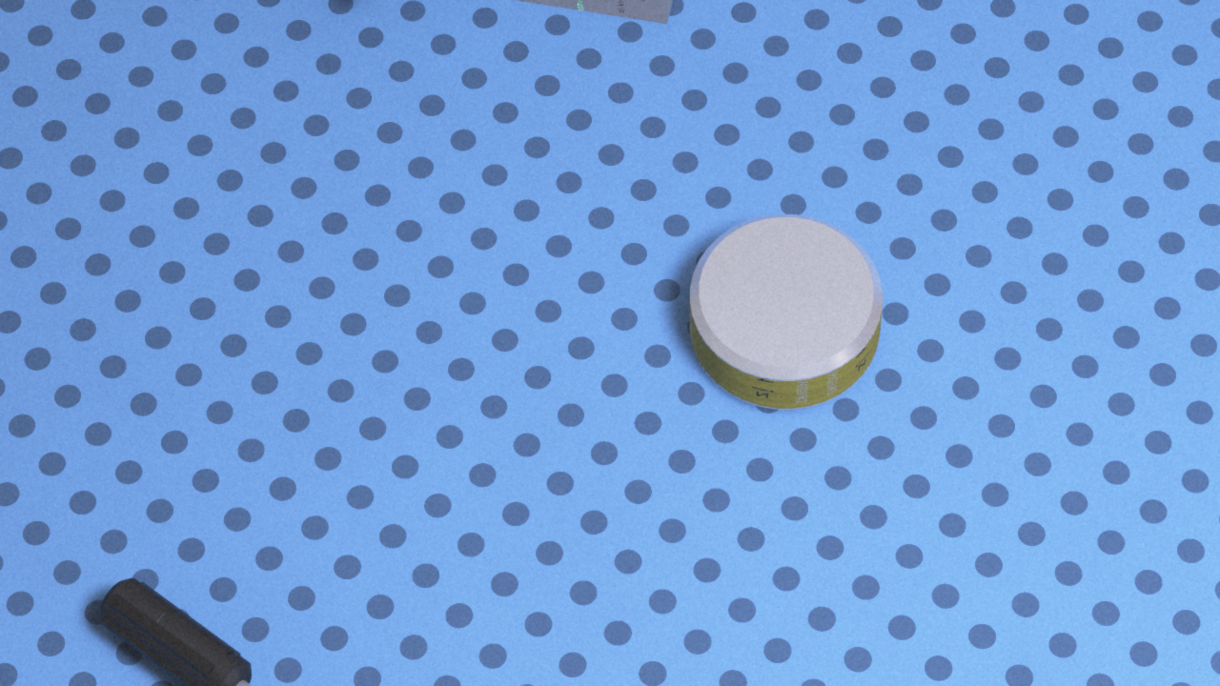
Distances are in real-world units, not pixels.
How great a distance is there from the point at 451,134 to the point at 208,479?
20.7 centimetres

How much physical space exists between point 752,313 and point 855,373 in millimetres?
53

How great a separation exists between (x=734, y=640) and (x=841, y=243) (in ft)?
0.61

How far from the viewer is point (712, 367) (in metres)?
1.70

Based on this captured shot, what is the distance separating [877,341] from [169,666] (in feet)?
1.13

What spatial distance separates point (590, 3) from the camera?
181.1cm

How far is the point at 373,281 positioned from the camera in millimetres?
1747

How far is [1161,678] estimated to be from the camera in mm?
1641

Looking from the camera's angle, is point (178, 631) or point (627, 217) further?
point (627, 217)

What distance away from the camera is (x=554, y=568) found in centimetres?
167.3

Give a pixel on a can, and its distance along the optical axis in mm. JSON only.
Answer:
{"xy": [785, 312], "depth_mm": 1694}

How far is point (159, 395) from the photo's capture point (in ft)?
5.64

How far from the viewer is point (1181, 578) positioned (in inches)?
65.52

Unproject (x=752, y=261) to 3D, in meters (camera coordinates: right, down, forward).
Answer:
(0.063, -0.036, 1.707)

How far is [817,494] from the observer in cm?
168.8

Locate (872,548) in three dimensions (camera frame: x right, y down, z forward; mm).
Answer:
(114, 89, 1674)

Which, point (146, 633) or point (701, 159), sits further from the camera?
point (701, 159)
